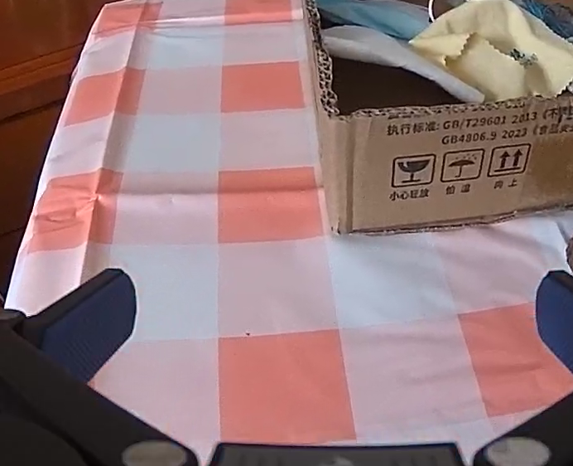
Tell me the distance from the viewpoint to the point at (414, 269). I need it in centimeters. Roughly 29.6 cm.
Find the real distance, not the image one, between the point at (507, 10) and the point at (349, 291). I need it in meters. Roughly 0.217 m.
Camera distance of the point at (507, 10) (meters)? Roughly 0.364 m.
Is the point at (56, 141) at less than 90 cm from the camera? Yes.
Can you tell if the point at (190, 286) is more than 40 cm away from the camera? No.
